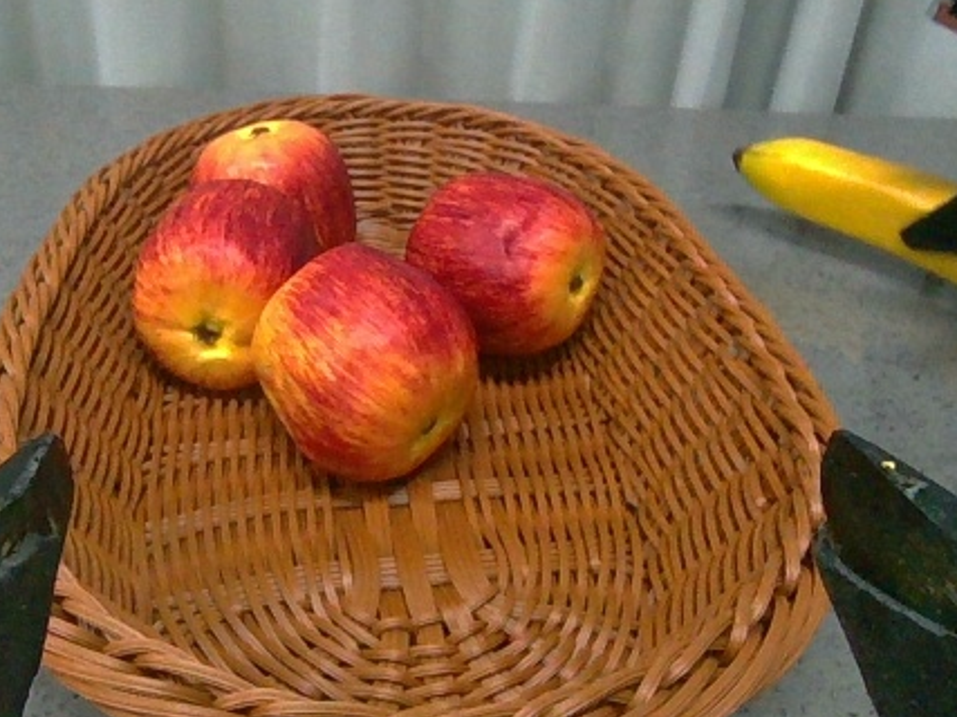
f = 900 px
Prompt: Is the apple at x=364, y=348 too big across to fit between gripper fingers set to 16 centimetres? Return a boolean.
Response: false

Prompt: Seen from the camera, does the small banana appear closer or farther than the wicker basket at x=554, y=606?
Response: farther

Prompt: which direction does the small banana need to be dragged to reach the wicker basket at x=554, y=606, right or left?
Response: left

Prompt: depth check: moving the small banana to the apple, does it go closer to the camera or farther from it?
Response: closer

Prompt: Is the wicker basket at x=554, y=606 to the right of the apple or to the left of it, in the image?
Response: right

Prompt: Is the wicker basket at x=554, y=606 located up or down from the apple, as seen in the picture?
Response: down

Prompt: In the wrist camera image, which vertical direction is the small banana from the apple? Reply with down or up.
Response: up

